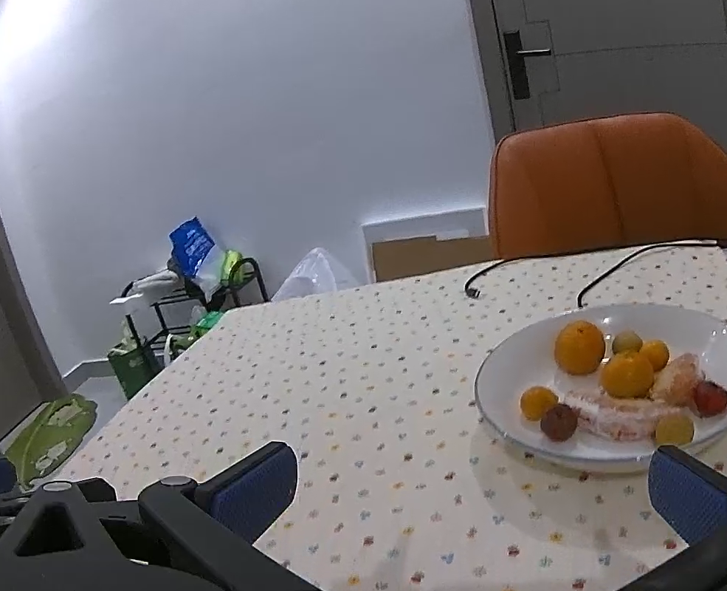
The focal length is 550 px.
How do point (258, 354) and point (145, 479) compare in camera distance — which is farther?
point (258, 354)

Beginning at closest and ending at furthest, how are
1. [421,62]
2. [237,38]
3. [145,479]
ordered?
[145,479] < [421,62] < [237,38]

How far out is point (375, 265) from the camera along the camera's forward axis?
79.50 inches

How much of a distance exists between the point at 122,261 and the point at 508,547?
8.256 feet

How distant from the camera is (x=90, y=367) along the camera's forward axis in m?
2.81

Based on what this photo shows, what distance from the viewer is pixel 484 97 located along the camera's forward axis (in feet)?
5.74

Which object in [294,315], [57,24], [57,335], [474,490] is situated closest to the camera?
[474,490]

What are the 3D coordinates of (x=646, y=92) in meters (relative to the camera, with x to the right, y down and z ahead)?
(0.906, -0.690, 1.563)

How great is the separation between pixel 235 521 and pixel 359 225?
196.6cm

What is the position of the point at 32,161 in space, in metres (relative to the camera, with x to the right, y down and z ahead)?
(-1.743, -0.682, 2.412)

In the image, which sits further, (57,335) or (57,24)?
(57,335)

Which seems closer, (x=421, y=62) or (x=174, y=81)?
(x=421, y=62)

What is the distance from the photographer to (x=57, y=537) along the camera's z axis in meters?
0.08

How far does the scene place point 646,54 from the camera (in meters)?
1.51

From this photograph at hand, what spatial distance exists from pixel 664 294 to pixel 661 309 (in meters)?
0.12

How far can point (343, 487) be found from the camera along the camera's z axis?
1.244ft

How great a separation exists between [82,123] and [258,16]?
102.1 cm

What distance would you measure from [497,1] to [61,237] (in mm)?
2284

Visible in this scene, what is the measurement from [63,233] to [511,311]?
2608 millimetres

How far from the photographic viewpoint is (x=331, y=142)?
1957 mm

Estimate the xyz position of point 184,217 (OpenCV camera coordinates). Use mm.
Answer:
(-770, -329, 2256)

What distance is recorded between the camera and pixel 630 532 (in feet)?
0.86

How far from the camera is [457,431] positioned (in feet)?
1.32
